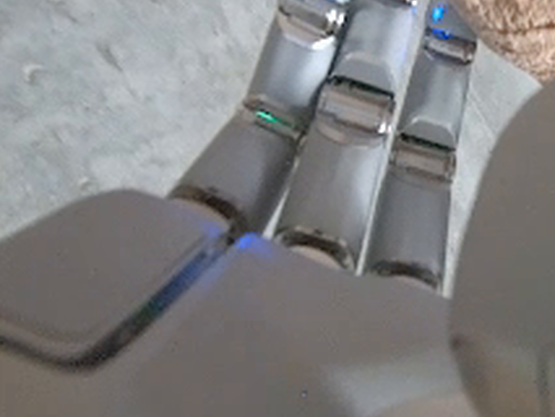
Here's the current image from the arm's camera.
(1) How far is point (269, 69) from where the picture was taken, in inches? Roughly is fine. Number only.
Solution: 5
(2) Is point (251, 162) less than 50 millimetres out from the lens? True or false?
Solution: false
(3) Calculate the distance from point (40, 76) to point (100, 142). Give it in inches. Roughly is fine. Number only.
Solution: 2
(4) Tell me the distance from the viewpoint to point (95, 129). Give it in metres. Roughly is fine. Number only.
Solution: 0.40
